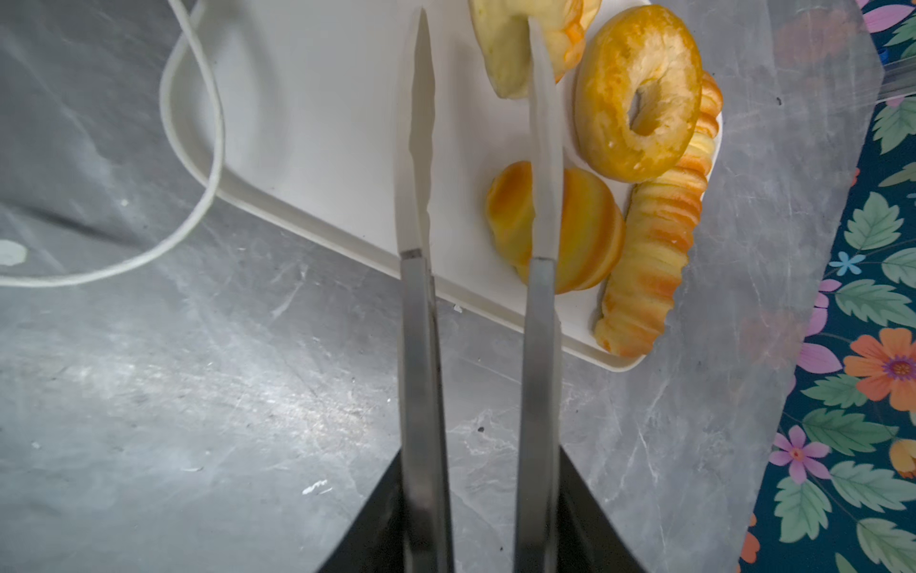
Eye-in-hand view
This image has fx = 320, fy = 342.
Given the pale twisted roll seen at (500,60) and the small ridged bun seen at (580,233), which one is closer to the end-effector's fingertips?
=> the small ridged bun
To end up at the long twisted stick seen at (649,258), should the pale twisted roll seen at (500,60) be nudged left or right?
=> right
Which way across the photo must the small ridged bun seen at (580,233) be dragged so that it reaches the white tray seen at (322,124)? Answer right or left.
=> left
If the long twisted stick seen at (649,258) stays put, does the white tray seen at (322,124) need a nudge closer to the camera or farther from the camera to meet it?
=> farther
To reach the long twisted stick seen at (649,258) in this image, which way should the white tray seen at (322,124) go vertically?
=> down
